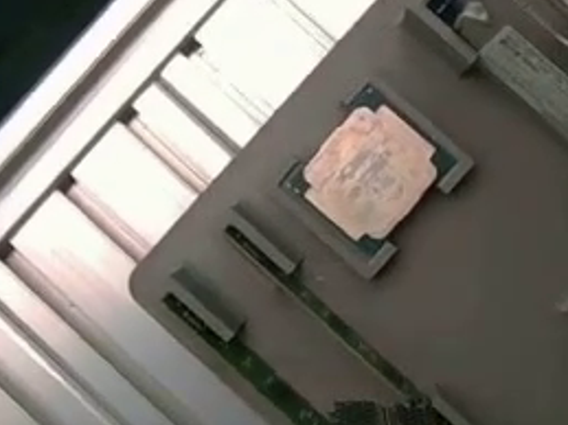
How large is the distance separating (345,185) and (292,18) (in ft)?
0.259

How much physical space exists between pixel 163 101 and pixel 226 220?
0.223 feet

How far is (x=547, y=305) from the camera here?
1.163ft

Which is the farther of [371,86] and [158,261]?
[158,261]

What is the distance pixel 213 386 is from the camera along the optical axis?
1.228ft

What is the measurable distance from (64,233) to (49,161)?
3.2 centimetres

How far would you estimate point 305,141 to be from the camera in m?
0.360

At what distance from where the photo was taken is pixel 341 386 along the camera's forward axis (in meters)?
0.364

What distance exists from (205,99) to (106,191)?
0.192 ft

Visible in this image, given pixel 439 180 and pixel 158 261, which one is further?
pixel 158 261

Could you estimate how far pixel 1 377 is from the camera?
15.23 inches

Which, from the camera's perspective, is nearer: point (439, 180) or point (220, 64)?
point (439, 180)

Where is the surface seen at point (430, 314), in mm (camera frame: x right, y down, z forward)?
(61, 42, 359)

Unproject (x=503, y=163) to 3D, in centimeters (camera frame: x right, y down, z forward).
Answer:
(9.1, -2.1, 35.3)

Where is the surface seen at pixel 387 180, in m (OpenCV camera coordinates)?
(0.041, -0.013, 0.345)

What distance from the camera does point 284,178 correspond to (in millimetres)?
352

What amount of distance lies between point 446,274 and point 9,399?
0.639 feet

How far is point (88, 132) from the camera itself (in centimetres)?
37.8

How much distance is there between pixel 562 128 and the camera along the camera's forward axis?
0.323 m

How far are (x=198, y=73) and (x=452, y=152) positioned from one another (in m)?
0.114

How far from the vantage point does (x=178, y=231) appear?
0.369 m
